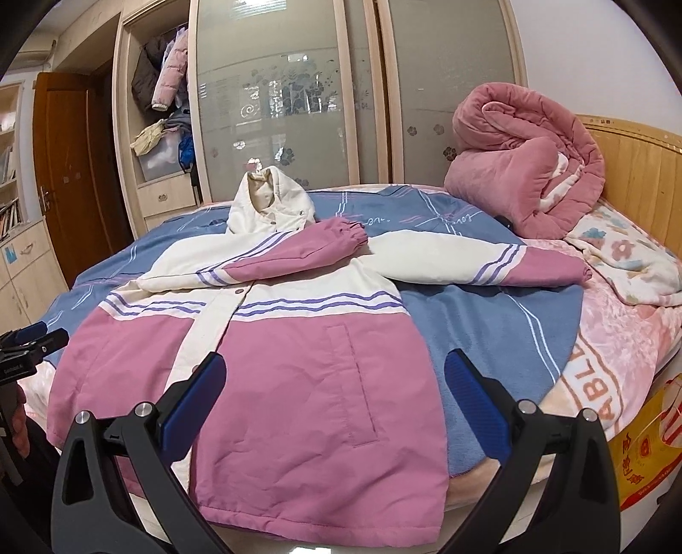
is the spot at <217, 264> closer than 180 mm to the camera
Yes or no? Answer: no
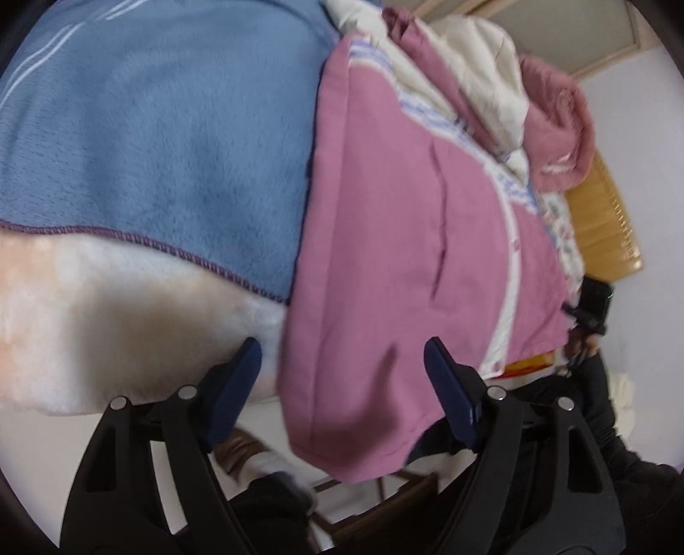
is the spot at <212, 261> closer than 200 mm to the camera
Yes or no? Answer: yes
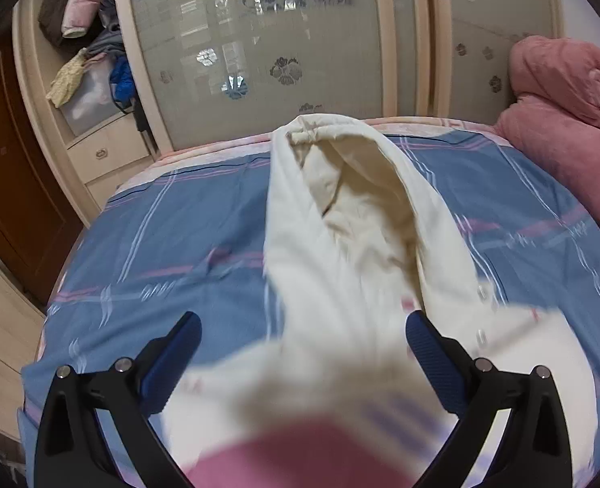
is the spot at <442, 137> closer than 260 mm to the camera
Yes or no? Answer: no
